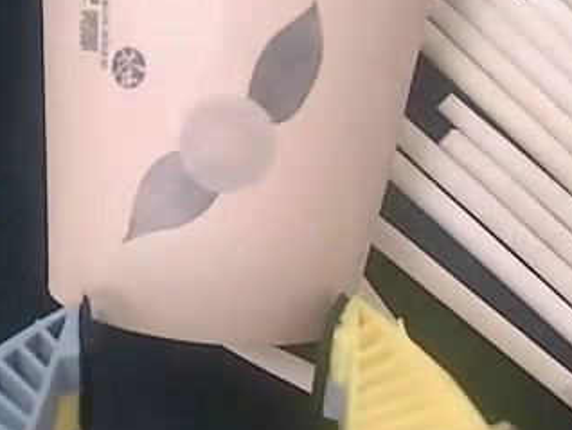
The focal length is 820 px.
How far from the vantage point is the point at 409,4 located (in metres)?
0.121

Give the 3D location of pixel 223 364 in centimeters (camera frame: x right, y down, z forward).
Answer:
(-1.3, 3.1, 16.9)

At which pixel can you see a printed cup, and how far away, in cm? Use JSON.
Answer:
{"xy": [231, 62], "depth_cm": 11.0}

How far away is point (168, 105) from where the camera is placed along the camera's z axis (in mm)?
112

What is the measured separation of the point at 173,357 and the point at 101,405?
18 millimetres

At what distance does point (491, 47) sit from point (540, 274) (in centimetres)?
4.8

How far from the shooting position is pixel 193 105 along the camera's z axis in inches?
4.40

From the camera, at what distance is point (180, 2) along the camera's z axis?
109 mm

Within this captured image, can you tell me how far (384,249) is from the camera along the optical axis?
0.574ft

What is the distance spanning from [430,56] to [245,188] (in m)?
0.077

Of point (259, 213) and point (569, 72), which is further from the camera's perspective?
point (569, 72)

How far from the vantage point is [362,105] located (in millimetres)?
119

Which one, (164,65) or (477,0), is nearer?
(164,65)

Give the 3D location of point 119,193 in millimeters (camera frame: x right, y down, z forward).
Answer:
(-24, -3, 115)

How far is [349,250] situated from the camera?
4.94 inches

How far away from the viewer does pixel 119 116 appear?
4.50 inches
